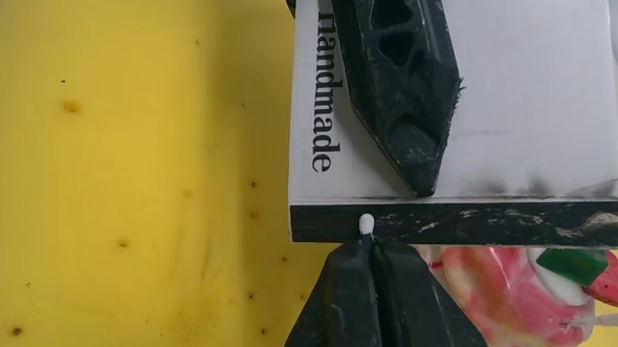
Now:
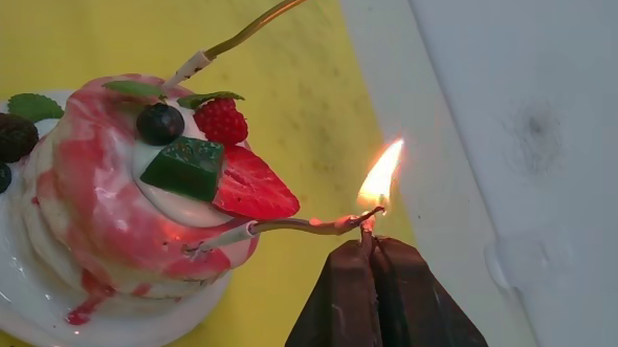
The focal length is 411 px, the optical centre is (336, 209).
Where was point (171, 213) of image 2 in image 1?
[558, 292]
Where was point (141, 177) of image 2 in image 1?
[537, 260]
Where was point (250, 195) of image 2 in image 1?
[614, 284]
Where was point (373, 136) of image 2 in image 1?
hidden
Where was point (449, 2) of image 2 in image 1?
out of view
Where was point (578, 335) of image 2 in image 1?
out of view
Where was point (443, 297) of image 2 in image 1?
on the gripper
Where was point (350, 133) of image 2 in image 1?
hidden
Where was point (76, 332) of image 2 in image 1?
out of view
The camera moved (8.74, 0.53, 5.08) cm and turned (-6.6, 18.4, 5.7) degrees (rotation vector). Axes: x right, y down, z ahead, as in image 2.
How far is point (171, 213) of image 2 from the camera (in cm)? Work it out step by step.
In image 1: (558, 292)
Lens distortion: small
Without the rotation = (558, 292) rotated by (6.6, -18.4, -5.7) degrees = (411, 224)
Shift in x = 411 - 171 = 240 px
Pixels from centre = 411 - 336 = 75 px
Depth = (focal length * move right - pixels from centre * move ahead) / shift = (411 * 8.74 - 75 * 5.08) / 240 = (3592.14 - 381) / 240 = 3211.14 / 240 = 13.4 cm
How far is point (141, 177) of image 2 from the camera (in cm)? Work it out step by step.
In image 1: (537, 260)
Lens distortion: small
Without the rotation = (537, 260) rotated by (6.6, -18.4, -5.7) degrees = (392, 198)
Shift in x = 392 - 141 = 251 px
Pixels from centre = 392 - 336 = 56 px
Depth = (focal length * move right - pixels from centre * move ahead) / shift = (411 * 8.74 - 56 * 5.08) / 251 = (3592.14 - 284.48) / 251 = 3307.66 / 251 = 13.2 cm
